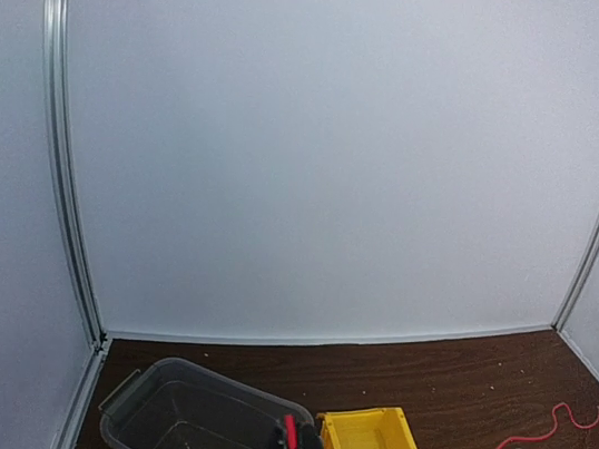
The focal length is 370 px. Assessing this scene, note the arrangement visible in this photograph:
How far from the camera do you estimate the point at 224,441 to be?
507 millimetres

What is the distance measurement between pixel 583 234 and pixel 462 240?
394 mm

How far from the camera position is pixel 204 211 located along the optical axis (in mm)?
638

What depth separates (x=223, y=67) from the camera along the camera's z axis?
21.40 inches

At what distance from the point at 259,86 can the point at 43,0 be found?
38.3cm

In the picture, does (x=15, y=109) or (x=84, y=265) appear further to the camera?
(x=84, y=265)

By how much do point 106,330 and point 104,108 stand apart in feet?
1.531

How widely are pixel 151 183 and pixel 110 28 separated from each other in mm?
272

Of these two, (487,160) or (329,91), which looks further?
(487,160)

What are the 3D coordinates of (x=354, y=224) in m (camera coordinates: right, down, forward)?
(0.101, 0.000, 0.683)

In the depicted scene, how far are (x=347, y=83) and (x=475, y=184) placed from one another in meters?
0.322

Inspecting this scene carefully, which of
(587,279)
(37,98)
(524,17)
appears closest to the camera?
(37,98)

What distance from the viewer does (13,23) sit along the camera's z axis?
1.172 feet

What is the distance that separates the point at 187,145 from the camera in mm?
587

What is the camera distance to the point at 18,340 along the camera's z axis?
16.52 inches

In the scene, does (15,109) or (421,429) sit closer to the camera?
(15,109)

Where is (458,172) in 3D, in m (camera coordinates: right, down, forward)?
(0.300, -0.101, 0.664)

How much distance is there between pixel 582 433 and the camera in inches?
20.47

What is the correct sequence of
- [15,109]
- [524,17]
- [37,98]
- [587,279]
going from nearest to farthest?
[15,109] → [37,98] → [524,17] → [587,279]

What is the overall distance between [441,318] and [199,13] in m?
0.784

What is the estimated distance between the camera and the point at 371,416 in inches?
21.29

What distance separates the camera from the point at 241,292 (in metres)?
0.714

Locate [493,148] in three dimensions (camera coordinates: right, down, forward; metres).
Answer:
(0.375, -0.150, 0.652)
